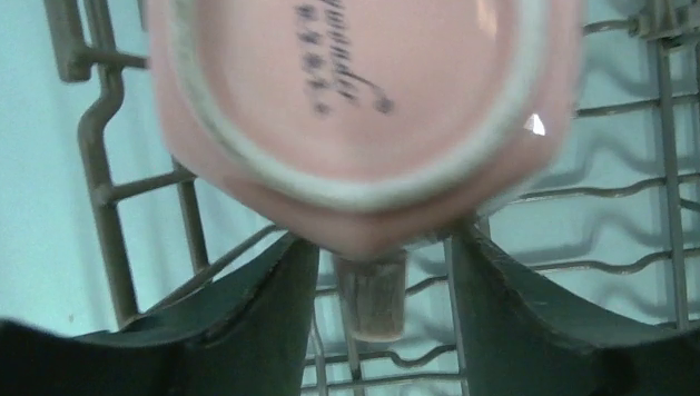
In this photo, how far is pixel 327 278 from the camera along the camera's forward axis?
0.190 meters

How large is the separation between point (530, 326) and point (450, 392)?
0.449 feet

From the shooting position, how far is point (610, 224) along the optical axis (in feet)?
0.561

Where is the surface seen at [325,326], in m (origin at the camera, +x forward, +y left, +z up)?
(0.194, 0.009, -0.051)

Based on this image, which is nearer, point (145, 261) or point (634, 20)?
point (634, 20)

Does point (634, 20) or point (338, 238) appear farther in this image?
point (634, 20)

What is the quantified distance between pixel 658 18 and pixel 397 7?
121mm

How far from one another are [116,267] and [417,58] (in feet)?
0.258

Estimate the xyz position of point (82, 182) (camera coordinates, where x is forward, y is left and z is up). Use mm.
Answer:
(200, 107, 6)

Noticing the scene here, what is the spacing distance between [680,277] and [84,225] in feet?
0.770

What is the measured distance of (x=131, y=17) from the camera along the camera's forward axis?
0.184 metres

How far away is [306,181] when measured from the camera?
0.296 ft

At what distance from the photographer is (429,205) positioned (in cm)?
9.5

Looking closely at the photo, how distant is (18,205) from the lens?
0.206 meters

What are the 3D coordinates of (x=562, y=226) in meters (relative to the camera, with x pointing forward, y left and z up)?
(0.174, -0.080, -0.011)

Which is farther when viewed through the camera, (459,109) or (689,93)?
(689,93)

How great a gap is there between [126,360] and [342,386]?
0.163 m

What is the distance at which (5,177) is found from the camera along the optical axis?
205 millimetres

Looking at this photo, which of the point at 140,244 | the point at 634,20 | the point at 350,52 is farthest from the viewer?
the point at 140,244

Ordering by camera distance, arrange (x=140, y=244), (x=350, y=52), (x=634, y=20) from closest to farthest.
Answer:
1. (x=350, y=52)
2. (x=634, y=20)
3. (x=140, y=244)

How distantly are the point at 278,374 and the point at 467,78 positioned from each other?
2.68 inches

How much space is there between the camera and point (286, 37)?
0.285 ft

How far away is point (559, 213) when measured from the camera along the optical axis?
173 millimetres
